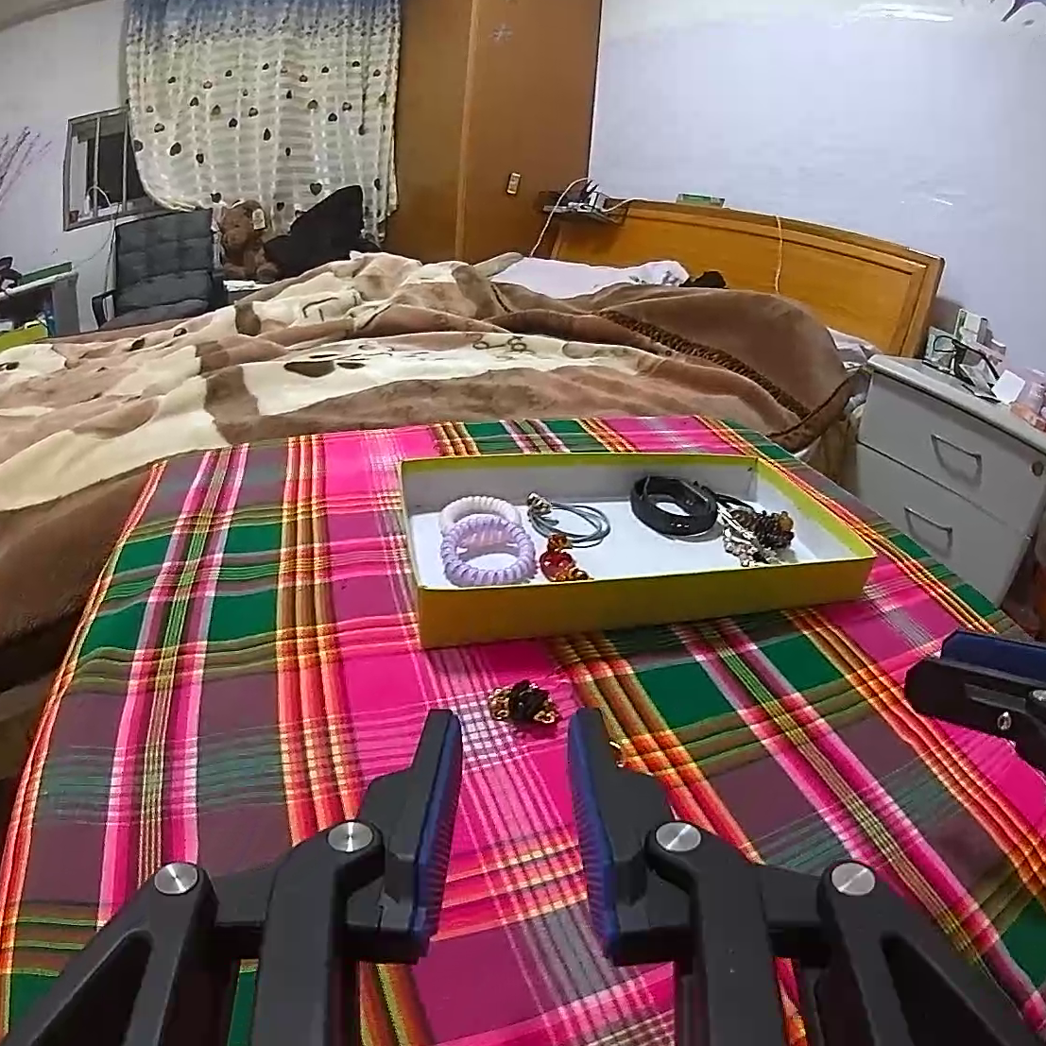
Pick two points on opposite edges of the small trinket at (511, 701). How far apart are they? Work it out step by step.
Actual size ≈ 2.9 cm
Opposite edges: (488, 700), (554, 703)
Size in pixels = √((554 − 488)² + (703 − 700)²) = 66 px
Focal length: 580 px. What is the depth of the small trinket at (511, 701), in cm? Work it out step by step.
Depth = focal length × actual size ÷ size in pixels = 580 × 2.9 ÷ 66 = 25.5 cm
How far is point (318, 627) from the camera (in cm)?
27.5
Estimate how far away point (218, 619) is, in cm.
27.2
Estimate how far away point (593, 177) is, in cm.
188.1
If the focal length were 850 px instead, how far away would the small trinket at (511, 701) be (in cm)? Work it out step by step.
Depth = focal length × actual size ÷ size in pixels = 850 × 2.9 ÷ 66 = 37.3 cm
